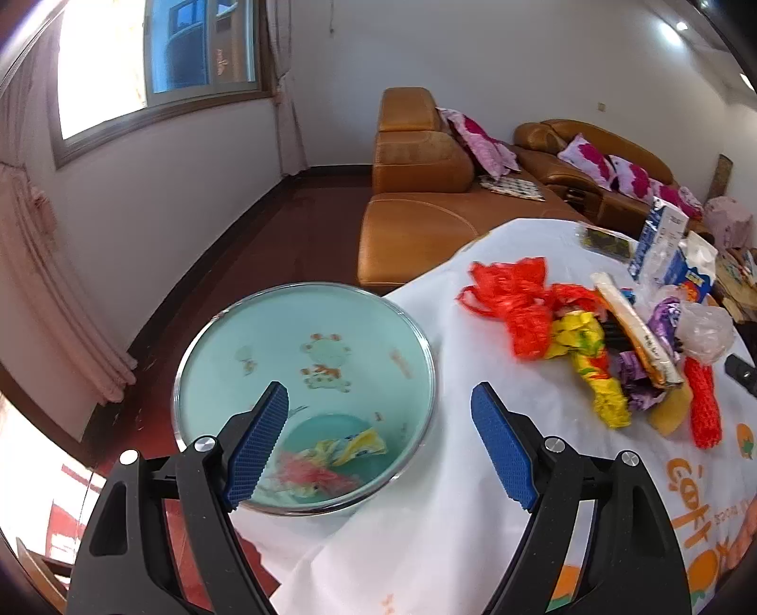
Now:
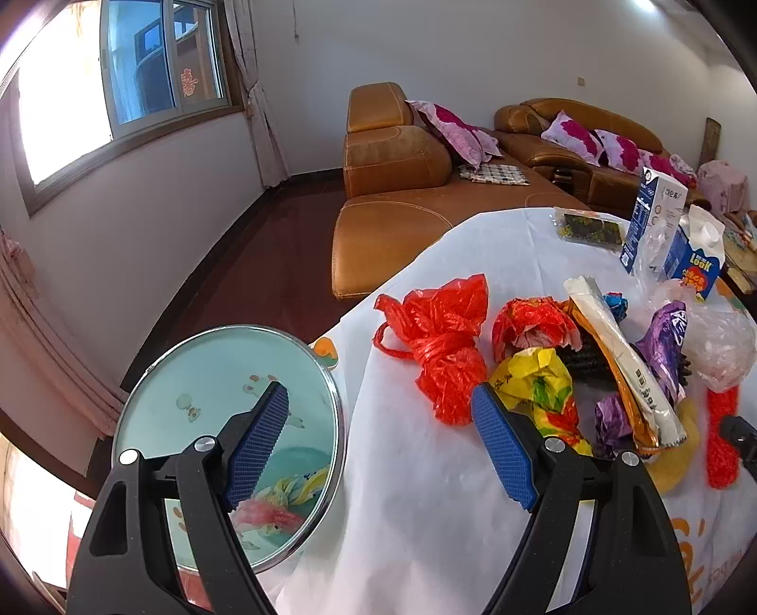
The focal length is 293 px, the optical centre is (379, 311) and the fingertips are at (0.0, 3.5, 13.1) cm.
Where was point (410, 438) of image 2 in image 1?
[496, 370]
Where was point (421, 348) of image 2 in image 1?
[504, 302]
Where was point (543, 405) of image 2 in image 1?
[585, 351]
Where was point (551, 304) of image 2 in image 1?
[583, 288]
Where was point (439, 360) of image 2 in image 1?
[519, 310]
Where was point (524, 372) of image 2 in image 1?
[572, 326]
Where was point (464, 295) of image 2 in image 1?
[533, 269]
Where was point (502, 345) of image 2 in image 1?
[551, 312]
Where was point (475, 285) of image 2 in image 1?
[540, 263]
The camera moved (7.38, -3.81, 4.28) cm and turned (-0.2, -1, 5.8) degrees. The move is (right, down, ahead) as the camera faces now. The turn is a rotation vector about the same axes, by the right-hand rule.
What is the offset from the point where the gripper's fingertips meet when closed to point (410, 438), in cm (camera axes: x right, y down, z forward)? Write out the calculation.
In image 1: (496, 370)
Lens distortion: too large to triangulate
Depth ≈ 15.3 cm
Right of the camera ≈ 1.8 cm
Down from the camera ≈ 7.1 cm
From the fingertips = (right, down, depth) - fingertips = (1.8, 7.1, 15.3) - (0.0, 3.5, 13.1) = (1.8, 3.6, 2.2) cm
If I closed now, would that point be between the fingertips? no
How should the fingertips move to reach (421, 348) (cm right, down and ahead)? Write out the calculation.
In image 1: (504, 302)
Lens distortion: too large to triangulate
Depth ≈ 16.3 cm
Right of the camera = (x - centre x) * depth / focal length = (421 - 379) * 16.3 / 293 = 2.3 cm
Down from the camera = (y - centre y) * depth / focal length = (348 - 311) * 16.3 / 293 = 2.1 cm
From the fingertips = (right, down, depth) - fingertips = (2.3, 2.1, 16.3) - (0.0, 3.5, 13.1) = (2.3, -1.4, 3.2) cm
If I closed now, would that point be between the fingertips? no
